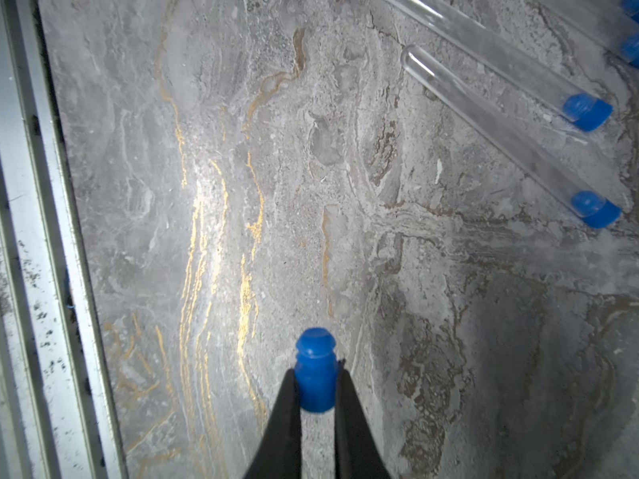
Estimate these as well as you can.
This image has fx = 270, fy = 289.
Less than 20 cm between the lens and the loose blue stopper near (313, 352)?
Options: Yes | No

Yes

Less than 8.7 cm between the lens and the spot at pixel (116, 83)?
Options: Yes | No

No

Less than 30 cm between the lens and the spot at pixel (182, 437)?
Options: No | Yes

Yes

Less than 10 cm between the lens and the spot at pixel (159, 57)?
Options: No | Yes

No

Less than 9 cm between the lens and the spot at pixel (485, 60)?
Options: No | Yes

No

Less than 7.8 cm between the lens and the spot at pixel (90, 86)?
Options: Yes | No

No

